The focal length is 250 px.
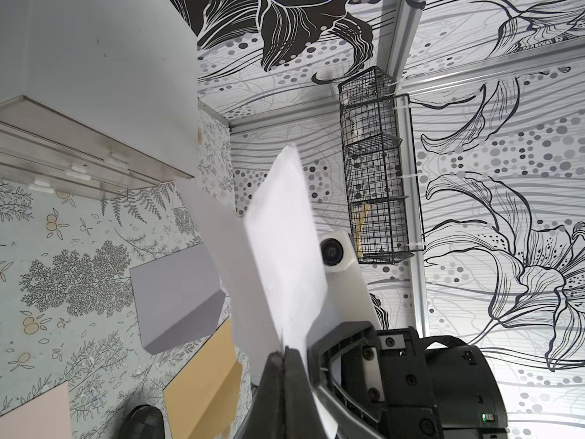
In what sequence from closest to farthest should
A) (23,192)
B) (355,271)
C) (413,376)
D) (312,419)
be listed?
(312,419) → (413,376) → (355,271) → (23,192)

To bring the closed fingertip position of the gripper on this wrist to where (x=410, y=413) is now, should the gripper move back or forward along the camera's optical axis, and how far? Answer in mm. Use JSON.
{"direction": "forward", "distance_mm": 52}

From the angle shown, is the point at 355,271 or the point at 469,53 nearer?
the point at 355,271

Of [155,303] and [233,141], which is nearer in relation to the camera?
[155,303]

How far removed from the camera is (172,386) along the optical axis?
39.6 centimetres

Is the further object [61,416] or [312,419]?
[61,416]

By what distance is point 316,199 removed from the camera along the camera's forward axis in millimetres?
692

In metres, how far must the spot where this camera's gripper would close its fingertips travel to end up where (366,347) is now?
0.09

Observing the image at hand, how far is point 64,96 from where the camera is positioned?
0.478 ft

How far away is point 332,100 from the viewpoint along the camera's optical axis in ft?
2.14

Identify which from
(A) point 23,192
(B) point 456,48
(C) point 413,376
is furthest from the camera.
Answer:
(B) point 456,48

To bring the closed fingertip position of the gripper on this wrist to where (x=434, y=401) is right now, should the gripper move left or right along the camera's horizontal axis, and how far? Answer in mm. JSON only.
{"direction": "right", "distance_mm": 91}

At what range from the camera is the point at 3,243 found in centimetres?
21.3

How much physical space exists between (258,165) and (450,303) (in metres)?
0.60

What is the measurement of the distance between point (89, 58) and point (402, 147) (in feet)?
1.98

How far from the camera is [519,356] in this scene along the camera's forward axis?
581 millimetres

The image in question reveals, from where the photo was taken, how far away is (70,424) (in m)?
0.25

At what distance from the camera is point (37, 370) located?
0.23m

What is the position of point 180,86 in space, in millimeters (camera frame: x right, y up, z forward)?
(-119, 132, 256)

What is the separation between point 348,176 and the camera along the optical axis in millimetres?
635

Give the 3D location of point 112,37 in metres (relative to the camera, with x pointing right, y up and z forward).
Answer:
(-0.137, 0.129, 0.182)

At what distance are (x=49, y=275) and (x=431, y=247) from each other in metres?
0.70

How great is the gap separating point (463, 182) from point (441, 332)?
0.34 m

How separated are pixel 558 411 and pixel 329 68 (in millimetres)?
854

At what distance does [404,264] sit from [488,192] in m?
0.24

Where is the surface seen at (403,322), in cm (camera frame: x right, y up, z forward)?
(28.0, -24.4, 64.0)

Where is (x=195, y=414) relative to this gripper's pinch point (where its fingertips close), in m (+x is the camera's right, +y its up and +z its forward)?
(-0.173, -0.284, 0.347)
